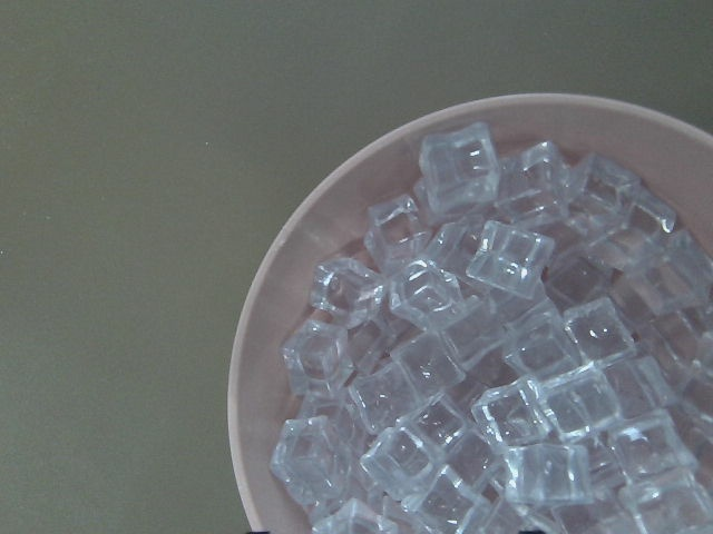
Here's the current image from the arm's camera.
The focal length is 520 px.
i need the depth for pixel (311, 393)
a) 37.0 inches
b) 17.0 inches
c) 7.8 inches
c) 7.8 inches
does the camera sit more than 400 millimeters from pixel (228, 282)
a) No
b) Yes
a) No
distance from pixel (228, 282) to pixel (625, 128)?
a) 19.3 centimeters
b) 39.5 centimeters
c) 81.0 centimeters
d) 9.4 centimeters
a) 19.3 centimeters
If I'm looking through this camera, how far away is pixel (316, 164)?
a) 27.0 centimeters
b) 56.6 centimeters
a) 27.0 centimeters
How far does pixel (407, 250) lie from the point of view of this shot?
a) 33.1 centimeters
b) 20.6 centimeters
b) 20.6 centimeters
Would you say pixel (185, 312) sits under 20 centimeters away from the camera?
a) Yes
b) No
b) No
